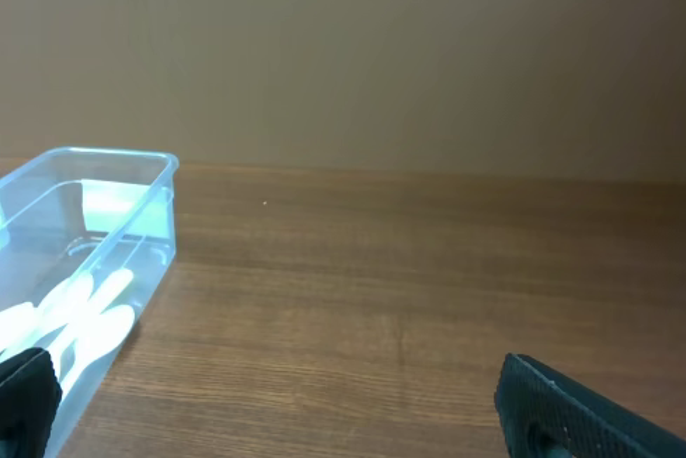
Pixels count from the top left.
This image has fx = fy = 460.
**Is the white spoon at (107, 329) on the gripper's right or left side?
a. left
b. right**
a.

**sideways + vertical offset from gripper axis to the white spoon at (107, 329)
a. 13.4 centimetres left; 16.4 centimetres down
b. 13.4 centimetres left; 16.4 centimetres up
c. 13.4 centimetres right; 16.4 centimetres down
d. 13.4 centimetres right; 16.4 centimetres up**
a.

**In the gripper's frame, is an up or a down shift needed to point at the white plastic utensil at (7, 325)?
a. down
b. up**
a.

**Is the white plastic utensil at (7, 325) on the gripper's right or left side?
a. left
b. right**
a.

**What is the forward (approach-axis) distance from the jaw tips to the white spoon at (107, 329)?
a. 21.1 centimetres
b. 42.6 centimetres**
a.

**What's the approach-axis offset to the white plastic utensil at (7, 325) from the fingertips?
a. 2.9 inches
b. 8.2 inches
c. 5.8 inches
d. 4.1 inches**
b.

